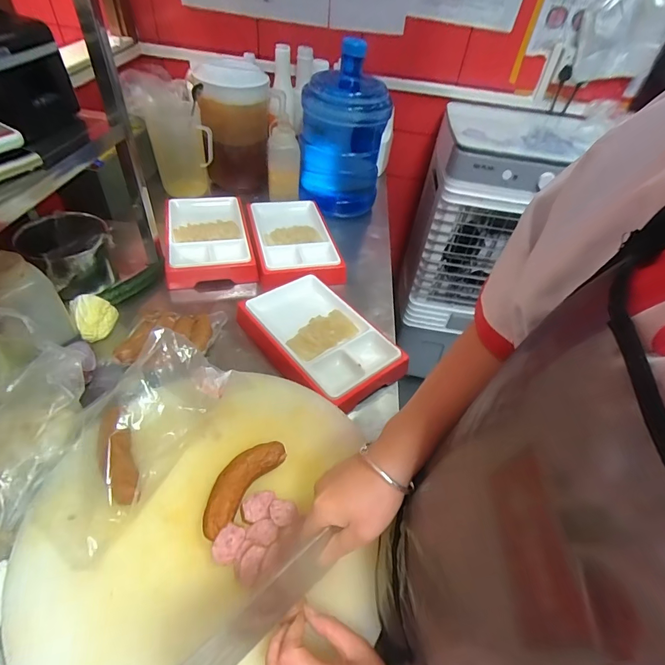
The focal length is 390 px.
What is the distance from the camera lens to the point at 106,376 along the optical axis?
62.2 centimetres

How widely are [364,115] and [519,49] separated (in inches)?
19.80

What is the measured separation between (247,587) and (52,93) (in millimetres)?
685

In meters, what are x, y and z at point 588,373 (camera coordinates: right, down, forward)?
(0.121, 0.019, 0.184)

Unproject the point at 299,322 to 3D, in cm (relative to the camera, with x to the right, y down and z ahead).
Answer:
(-6.4, -2.0, 76.5)

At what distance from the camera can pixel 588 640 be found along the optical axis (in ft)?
0.517

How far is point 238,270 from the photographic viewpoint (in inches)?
31.84

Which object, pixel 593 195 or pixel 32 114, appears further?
pixel 32 114

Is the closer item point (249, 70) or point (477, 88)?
point (249, 70)

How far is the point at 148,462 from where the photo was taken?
1.522 ft

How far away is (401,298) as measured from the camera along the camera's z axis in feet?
4.757

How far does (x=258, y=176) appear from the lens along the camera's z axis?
3.469 ft

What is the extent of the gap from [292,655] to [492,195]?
104.0cm

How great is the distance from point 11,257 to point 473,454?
608 mm

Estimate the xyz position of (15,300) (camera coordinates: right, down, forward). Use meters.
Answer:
(-0.438, -0.044, 0.535)

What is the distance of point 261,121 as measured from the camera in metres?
0.922

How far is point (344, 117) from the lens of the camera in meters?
0.865

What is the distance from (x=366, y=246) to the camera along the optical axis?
1.075 meters

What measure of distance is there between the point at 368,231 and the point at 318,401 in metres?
0.635

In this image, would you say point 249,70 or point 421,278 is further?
point 421,278

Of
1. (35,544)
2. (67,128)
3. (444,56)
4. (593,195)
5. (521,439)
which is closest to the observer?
(521,439)

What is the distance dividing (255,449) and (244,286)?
1.379 feet

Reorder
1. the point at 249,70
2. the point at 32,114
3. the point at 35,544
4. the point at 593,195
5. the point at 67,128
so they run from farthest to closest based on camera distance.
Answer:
the point at 249,70 > the point at 67,128 > the point at 32,114 > the point at 35,544 > the point at 593,195
